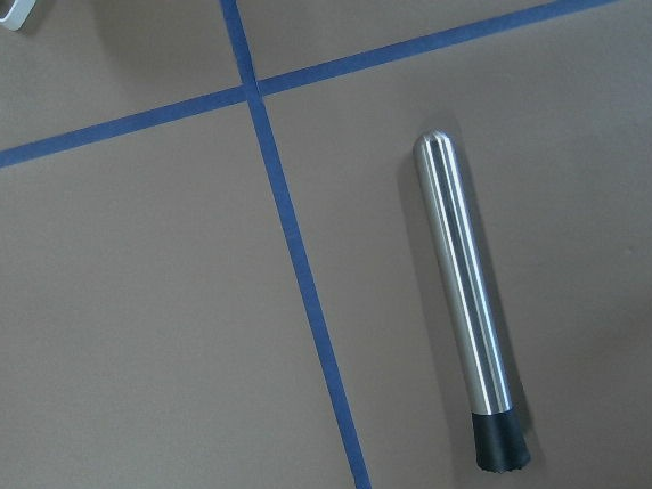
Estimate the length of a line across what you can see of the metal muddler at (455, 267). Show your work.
Real size ≈ 21.1 cm
Opposite edges: (423, 135), (506, 470)
Size in pixels = sqrt((506 - 423)^2 + (470 - 135)^2) = 345 px
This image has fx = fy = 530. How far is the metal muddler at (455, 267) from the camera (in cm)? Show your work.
Depth = focal length * real size / size in pixels = 530 * 21.1 / 345 = 32.4 cm
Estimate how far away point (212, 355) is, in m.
0.34
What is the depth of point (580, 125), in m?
0.34
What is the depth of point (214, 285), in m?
0.33
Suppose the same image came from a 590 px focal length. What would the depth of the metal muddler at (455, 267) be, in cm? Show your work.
Depth = focal length * real size / size in pixels = 590 * 21.1 / 345 = 36.1 cm
